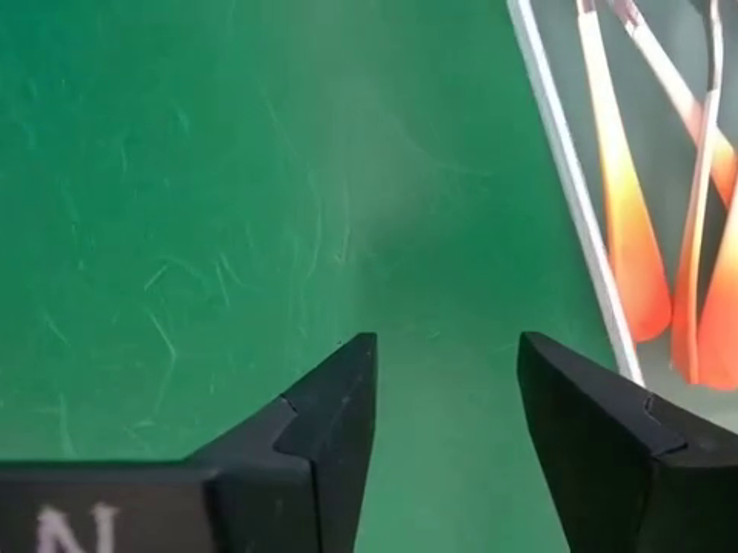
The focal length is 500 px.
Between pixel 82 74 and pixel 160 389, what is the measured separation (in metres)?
0.135

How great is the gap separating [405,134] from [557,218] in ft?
0.209

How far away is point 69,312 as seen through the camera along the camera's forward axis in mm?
231

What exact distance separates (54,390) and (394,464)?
15.8 cm

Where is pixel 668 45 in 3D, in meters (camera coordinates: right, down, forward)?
(0.099, -0.077, 0.157)

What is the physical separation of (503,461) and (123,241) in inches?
7.10

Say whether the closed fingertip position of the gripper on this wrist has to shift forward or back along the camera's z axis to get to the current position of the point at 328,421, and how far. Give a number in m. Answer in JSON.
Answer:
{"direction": "back", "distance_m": 0.041}

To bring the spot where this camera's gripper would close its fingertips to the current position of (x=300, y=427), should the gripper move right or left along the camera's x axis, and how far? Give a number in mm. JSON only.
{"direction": "left", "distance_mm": 29}

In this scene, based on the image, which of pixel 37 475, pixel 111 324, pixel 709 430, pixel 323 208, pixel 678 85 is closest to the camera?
pixel 37 475

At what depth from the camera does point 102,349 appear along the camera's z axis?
22.9cm

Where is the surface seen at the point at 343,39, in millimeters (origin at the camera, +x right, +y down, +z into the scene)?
(-9, -88, 186)

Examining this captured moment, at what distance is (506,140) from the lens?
176mm

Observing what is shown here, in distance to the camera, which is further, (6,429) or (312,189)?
(6,429)

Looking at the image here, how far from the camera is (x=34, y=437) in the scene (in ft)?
0.803

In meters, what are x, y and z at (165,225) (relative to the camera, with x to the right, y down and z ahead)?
(-0.083, -0.021, 0.214)

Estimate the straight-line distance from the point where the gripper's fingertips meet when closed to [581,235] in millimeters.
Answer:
93

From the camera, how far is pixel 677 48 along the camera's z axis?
0.512ft

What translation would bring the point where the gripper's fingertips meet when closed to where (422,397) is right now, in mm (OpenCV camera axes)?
(1, 29, 89)

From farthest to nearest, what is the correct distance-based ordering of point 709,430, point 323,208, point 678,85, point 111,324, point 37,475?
point 111,324
point 323,208
point 678,85
point 709,430
point 37,475

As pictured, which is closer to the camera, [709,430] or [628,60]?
[709,430]

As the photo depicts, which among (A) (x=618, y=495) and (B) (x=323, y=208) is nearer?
(A) (x=618, y=495)

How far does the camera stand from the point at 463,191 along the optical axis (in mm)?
183

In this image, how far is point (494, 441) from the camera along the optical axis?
0.192 m

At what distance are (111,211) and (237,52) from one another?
3.34 inches

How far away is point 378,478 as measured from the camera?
20.6 centimetres

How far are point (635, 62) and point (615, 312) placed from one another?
0.281ft

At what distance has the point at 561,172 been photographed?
0.173m
